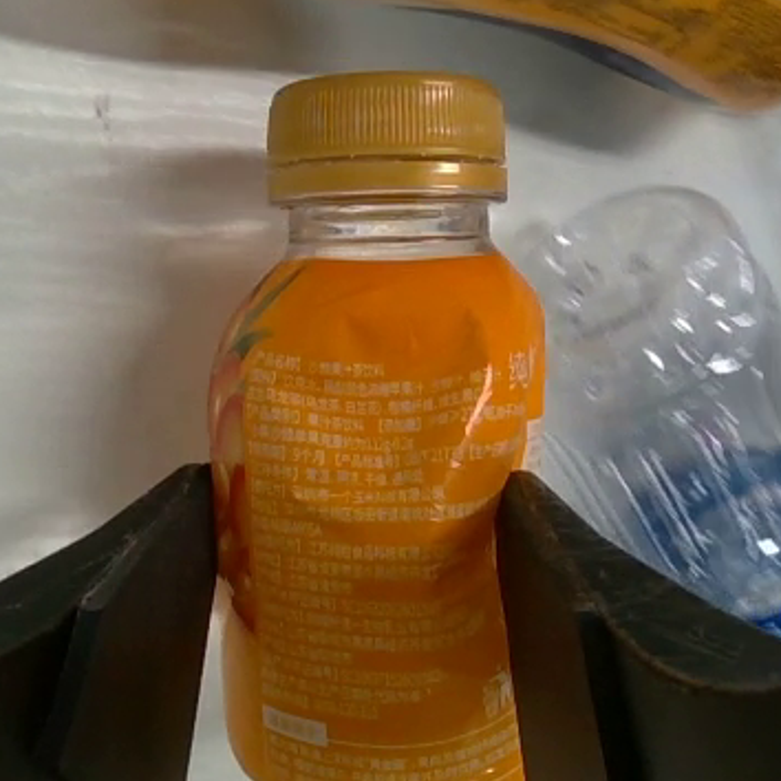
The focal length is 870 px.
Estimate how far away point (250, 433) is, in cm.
13.0
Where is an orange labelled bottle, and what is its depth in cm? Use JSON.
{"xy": [378, 369], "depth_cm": 12.4}
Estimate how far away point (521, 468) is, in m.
0.136
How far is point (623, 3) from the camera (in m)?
0.160
